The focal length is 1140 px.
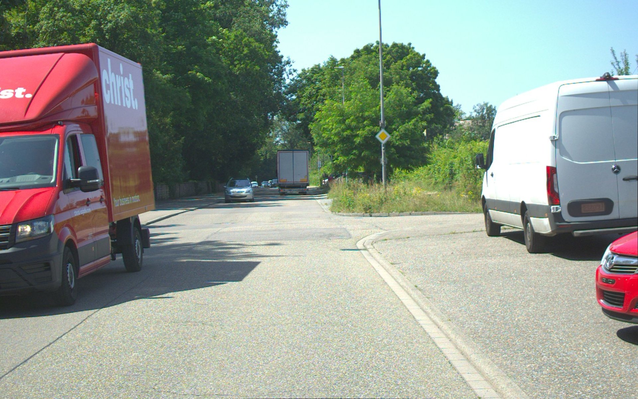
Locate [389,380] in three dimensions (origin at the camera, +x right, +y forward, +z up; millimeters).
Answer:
(524, 8254, -1332)

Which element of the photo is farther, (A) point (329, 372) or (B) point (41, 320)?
(B) point (41, 320)

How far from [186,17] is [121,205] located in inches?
2423

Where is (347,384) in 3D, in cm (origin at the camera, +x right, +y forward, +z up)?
(22, 819, -135)

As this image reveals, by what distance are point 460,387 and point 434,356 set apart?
4.30 ft

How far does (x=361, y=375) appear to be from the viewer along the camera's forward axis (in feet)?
27.8

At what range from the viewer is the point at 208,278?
16167mm

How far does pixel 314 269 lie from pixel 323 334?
6725 millimetres

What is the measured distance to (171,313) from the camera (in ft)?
40.2

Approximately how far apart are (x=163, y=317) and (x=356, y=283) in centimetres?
397

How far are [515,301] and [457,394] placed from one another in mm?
4796

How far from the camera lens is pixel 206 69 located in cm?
7468

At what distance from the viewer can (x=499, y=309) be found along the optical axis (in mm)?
11945

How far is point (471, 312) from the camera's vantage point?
11835 millimetres

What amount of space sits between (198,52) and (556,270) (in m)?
63.3

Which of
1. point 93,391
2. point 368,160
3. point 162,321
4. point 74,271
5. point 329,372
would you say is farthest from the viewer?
point 368,160

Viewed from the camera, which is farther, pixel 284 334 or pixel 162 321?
pixel 162 321

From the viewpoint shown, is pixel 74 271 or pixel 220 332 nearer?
pixel 220 332

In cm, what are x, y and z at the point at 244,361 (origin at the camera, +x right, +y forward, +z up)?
(-58, 919, -133)

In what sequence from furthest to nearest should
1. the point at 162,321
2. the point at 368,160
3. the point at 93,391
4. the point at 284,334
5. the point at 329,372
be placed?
the point at 368,160, the point at 162,321, the point at 284,334, the point at 329,372, the point at 93,391

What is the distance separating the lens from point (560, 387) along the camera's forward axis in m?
7.75

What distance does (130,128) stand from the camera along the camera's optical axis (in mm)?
16968

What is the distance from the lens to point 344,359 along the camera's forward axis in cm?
922
